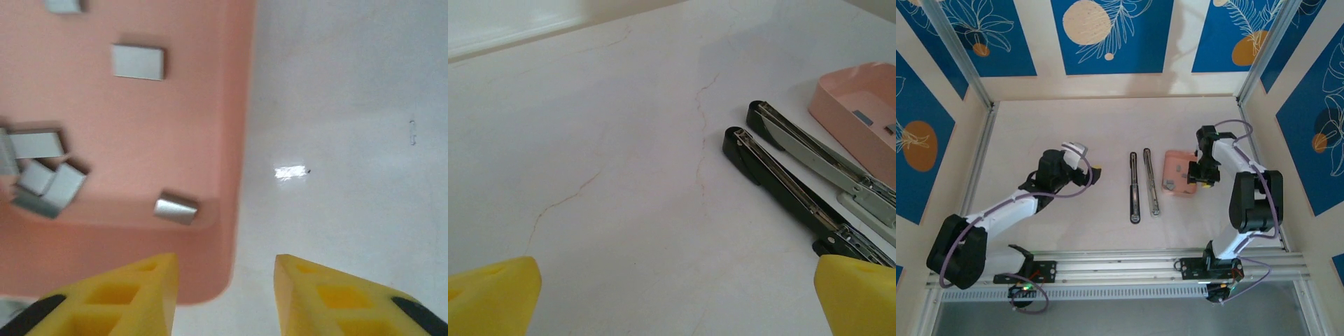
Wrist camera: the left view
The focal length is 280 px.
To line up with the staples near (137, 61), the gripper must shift left.
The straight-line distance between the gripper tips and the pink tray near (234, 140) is 5.8 centimetres.
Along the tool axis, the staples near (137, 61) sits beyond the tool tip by 4.8 centimetres.
